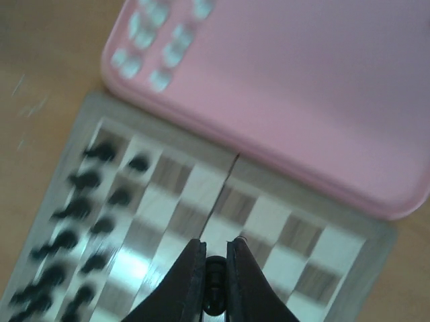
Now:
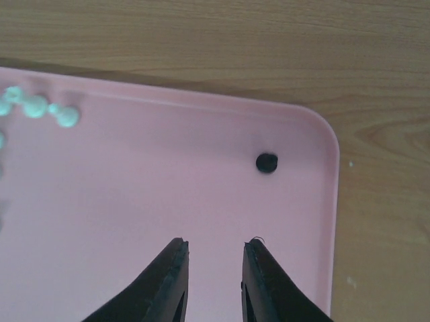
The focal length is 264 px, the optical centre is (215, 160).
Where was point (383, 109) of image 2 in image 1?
out of view
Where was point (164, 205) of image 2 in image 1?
[340, 33]
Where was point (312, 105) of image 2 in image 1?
out of view
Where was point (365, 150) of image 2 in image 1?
out of view
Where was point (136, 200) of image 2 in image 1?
[320, 23]
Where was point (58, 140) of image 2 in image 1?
out of view
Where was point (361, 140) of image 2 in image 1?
out of view
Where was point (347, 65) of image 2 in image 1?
out of view
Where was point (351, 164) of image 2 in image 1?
out of view
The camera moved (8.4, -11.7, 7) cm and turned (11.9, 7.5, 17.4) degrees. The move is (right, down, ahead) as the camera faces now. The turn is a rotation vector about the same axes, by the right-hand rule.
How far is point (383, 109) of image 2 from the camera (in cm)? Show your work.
In image 1: out of view, so can't triangulate
Estimated depth: about 20.9 cm
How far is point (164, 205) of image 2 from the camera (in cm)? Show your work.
In image 1: (340, 33)
Lens distortion: small
Without the rotation = (340, 33) rotated by (-11.9, -7.5, -17.4) degrees = (262, 76)
Parallax in y = 76 - 205 = -129 px
Pixels from centre = 76 - 160 = -84 px
Depth = (focal length * move down - pixels from centre * move ahead) / parallax = (264 * (-11.7) - (-84) * 7) / (-129) = (-3088.8 - (-588)) / (-129) = -2500.8 / (-129) = 19.4 cm
